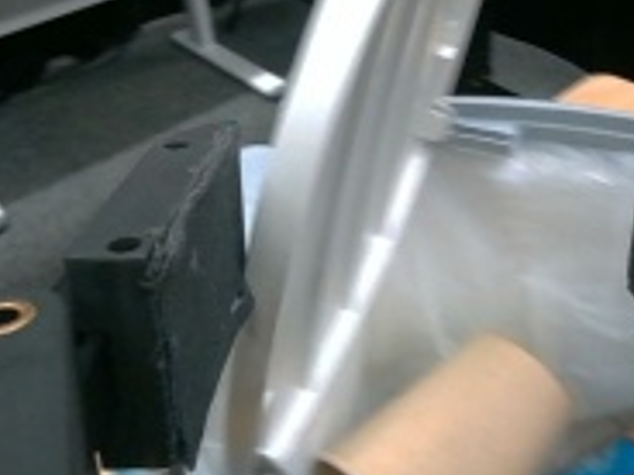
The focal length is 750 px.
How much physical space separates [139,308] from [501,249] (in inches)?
8.84

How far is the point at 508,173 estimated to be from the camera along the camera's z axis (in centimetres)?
26.9

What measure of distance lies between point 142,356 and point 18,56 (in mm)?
2324

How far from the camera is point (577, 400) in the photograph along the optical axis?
11.43 inches

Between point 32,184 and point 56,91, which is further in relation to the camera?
point 56,91

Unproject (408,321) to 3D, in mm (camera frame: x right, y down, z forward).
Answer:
(38, 34, 306)

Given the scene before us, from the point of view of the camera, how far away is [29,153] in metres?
1.99

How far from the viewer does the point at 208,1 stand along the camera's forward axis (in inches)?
95.01

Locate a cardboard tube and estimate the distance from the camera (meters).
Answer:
(459, 449), 0.261 meters

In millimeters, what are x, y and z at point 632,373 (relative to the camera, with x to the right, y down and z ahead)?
(121, 52, 280)

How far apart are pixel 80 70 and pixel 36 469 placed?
2389 mm

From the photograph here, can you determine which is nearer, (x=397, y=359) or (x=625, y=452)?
(x=625, y=452)

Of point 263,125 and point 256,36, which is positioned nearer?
point 263,125

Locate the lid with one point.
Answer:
(401, 46)

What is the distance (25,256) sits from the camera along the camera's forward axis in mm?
1684

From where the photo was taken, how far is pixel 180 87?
7.130ft

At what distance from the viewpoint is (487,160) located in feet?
0.88

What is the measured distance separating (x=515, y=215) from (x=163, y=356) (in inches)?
8.47

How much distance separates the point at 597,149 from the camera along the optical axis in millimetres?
257
